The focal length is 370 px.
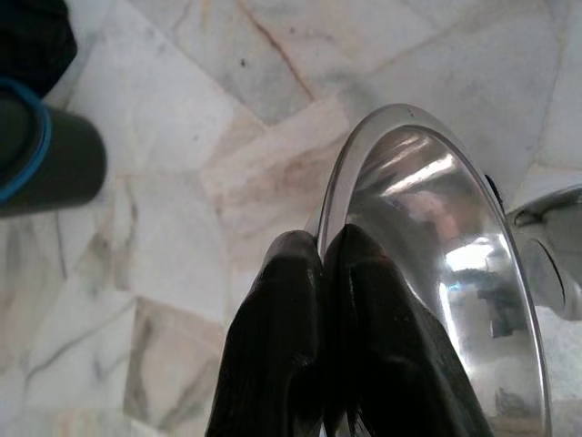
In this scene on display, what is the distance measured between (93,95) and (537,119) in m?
0.963

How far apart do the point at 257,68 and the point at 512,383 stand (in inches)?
28.49

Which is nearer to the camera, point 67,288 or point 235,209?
point 235,209

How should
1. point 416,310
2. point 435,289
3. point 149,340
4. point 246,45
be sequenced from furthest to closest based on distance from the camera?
point 149,340 > point 246,45 > point 435,289 > point 416,310

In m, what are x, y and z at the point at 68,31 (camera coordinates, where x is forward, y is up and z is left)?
(0.900, 0.465, 0.559)

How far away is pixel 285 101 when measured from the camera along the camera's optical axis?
0.742 meters

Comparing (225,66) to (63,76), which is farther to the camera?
(63,76)

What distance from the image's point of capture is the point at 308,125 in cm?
72.8

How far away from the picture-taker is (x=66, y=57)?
2.954 feet

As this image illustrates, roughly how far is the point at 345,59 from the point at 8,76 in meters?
0.756

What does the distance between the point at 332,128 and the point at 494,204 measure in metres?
0.550

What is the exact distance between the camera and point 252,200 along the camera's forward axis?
30.95 inches

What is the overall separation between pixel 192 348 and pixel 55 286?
42.5 cm

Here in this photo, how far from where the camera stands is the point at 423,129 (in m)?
0.141

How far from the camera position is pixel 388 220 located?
166 millimetres

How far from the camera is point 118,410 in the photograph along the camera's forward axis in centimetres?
92.0

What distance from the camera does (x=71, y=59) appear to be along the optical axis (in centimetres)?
91.3

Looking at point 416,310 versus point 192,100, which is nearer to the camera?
point 416,310

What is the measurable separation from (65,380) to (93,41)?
34.34 inches

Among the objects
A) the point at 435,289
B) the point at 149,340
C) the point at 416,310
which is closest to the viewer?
the point at 416,310

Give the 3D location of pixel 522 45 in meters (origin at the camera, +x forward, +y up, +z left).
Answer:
(0.606, 0.289, -0.379)

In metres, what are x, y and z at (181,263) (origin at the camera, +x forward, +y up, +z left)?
(0.855, -0.103, 0.264)

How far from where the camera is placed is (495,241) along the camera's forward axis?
0.612ft
